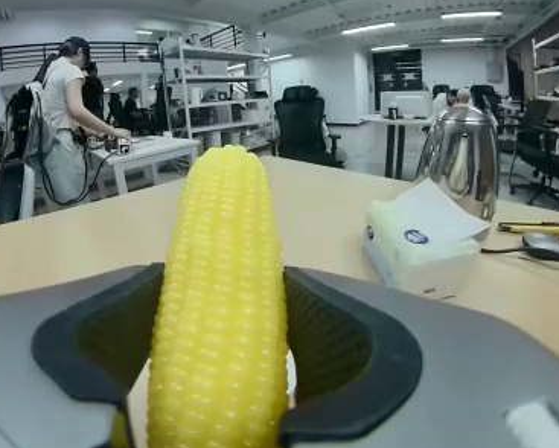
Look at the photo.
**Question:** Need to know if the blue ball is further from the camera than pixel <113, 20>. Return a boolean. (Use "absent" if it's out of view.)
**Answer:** absent

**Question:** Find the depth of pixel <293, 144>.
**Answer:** 2.21 meters

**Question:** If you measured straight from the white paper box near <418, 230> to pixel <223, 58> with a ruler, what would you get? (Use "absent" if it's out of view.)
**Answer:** 4.21 meters

